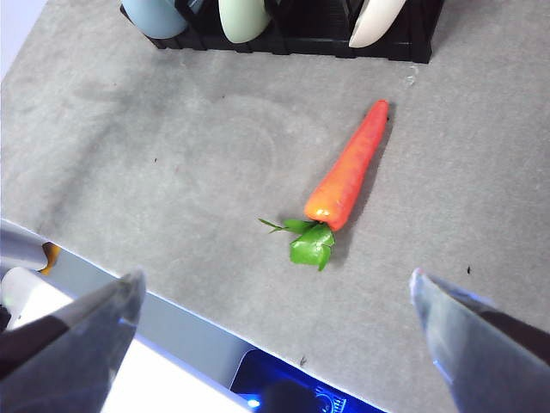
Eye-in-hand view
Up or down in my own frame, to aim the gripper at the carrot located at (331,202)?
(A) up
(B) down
(B)
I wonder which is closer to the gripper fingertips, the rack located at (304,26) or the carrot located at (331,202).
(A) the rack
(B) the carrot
(B)
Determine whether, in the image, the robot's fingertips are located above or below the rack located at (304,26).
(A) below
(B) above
(A)
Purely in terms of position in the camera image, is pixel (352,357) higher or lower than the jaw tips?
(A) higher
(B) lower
(B)
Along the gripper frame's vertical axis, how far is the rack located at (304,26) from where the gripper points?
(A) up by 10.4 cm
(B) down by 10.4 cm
(A)
